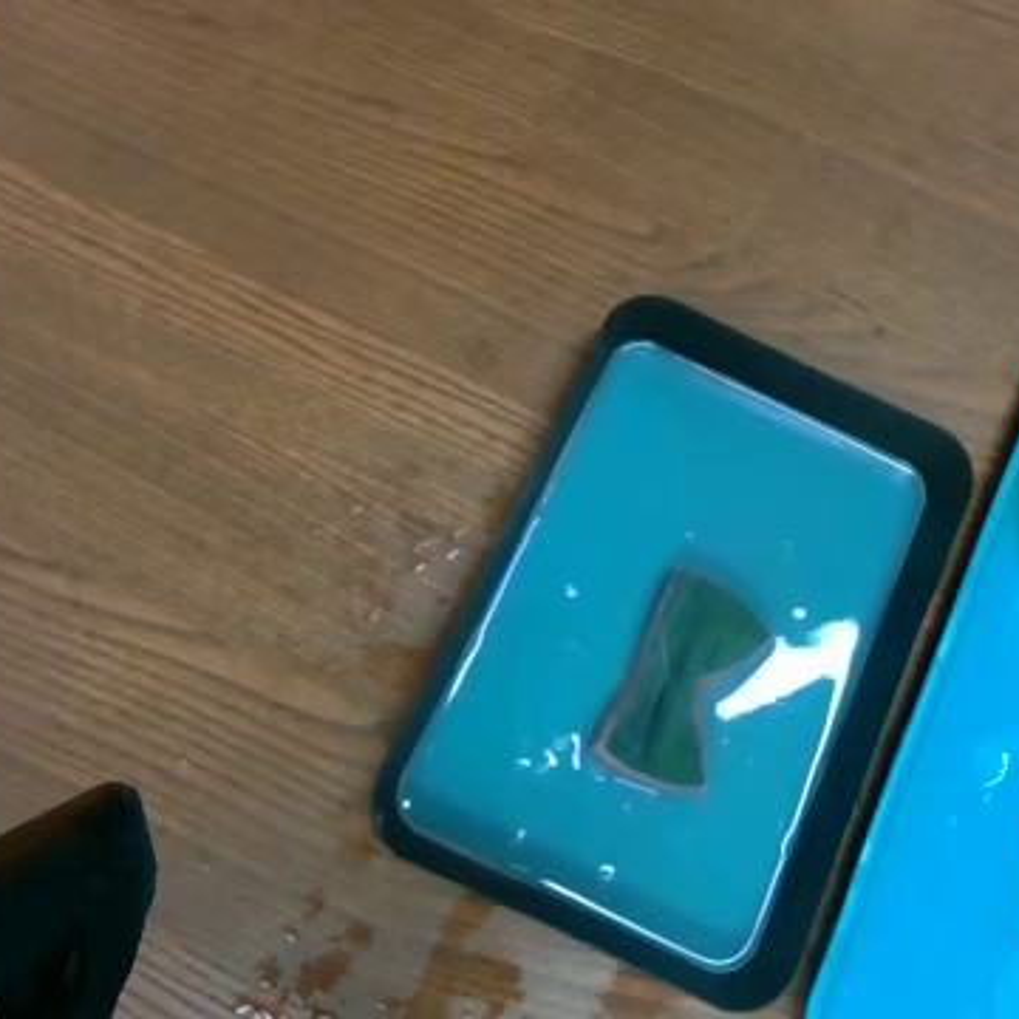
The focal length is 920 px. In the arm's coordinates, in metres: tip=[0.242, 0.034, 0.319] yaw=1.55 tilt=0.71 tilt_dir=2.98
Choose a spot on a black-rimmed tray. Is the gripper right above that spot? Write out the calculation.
Black-rimmed tray: at (539, 709)
Where the gripper would land: (505, 762)
Gap right in the picture ≈ 0.013 m
Gap up in the picture ≈ 0.024 m
Picture right, in the arm's axes = (cos(yaw), sin(yaw)) = (cos(1.55), sin(1.55)) = (0.021, 1.000)
Picture up, in the arm's axes = (-sin(yaw), cos(yaw)) = (-1.000, 0.021)
Move = gap right × picture right + gap up × picture up = 0.013 × (0.021, 1.000) + 0.024 × (-1.000, 0.021) = (-0.024, 0.014) m
New position = tip + move = (0.242, 0.034) + (-0.024, 0.014) = (0.218, 0.048) m
Distance to move = √((-0.024)² + 0.014²) = 0.028 m
Lined up (within 0.02 m)? 0.028 ≥ 0.02, so no
